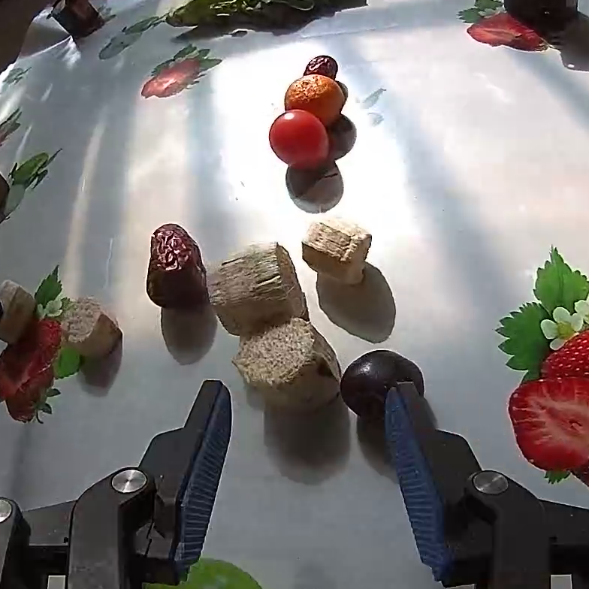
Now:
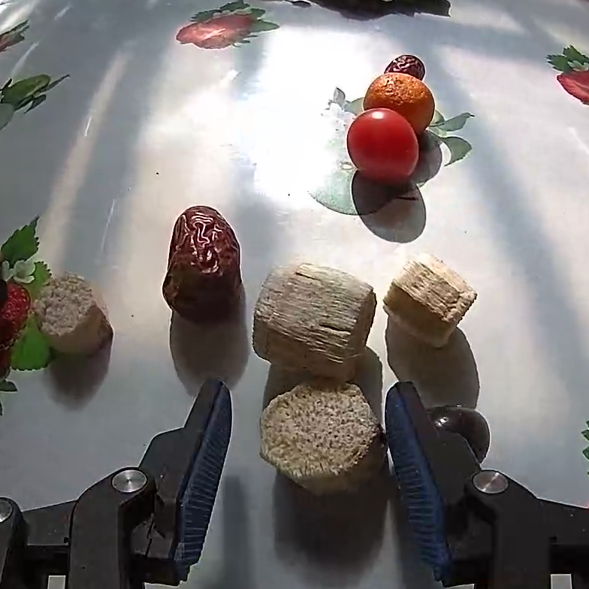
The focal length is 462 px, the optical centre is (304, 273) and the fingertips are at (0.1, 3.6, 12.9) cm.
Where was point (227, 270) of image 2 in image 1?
[185, 265]
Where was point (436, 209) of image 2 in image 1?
[351, 178]
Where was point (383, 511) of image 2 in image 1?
[345, 432]
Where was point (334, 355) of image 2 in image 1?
[266, 304]
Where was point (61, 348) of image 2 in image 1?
[86, 353]
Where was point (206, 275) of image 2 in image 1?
[169, 271]
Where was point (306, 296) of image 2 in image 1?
[240, 270]
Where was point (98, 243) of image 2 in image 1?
[105, 272]
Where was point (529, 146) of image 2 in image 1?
[438, 100]
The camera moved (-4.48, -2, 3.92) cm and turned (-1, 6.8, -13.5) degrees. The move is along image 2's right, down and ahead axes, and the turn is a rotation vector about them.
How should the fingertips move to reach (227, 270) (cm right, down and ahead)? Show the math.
Same point in image 1: (185, 265)
Lens distortion: small
Corrected for the turn = (185, 265) rotated by (1, -6.8, 13.5) degrees = (131, 221)
Parallax in x = 131 - 227 = -96 px
Pixels from centre = 131 - 304 = -173 px
Depth = (focal length * move right - pixels from centre * move ahead) / parallax = (462 * (-4.48) - (-173) * 3.92) / (-96) = (-2069.76 - (-678.16)) / (-96) = -1391.6 / (-96) = 14.5 cm
Right of the camera = (x - centre x) * depth / focal length = (227 - 304) * 14.5 / 462 = -2.4 cm
Down from the camera = (y - centre y) * depth / focal length = (270 - 273) * 14.5 / 462 = -0.1 cm
From the fingertips = (right, down, depth) - fingertips = (-2.4, -0.1, 14.5) - (0.1, 3.6, 12.9) = (-2.5, -3.7, 1.6) cm
Would the fingertips close on that exact spot? no
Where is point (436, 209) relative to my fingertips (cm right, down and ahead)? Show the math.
Same point in image 1: (351, 178)
Lens distortion: small
Corrected for the turn = (351, 178) rotated by (1, -6.8, 13.5) degrees = (318, 178)
Parallax in x = 318 - 436 = -118 px
Pixels from centre = 318 - 304 = 14 px
Depth = (focal length * move right - pixels from centre * move ahead) / parallax = (462 * (-4.48) - 14 * 3.92) / (-118) = (-2069.76 - 54.88) / (-118) = -2124.64 / (-118) = 18.0 cm
Right of the camera: about 5.3 cm
Down from the camera: about -2.6 cm
From the fingertips = (right, down, depth) - fingertips = (5.3, -2.6, 18.0) - (0.1, 3.6, 12.9) = (5.2, -6.2, 5.1) cm
Would the fingertips close on that exact spot? no
